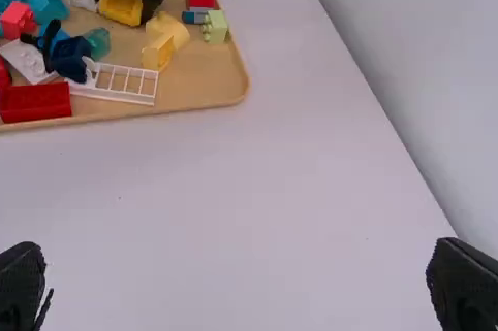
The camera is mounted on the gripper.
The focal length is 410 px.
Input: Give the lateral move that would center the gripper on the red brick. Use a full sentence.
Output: For the fingers to line up with the red brick, the hand should shift 19.9 centimetres to the left.
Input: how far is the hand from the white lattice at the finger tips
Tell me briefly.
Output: The white lattice lies roughly 38.9 centimetres from the fingertips.
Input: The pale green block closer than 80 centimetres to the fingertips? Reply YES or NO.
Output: YES
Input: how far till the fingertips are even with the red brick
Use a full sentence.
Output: The forward offset of the red brick from the gripper's fingertips along the approach axis is 28.9 centimetres.
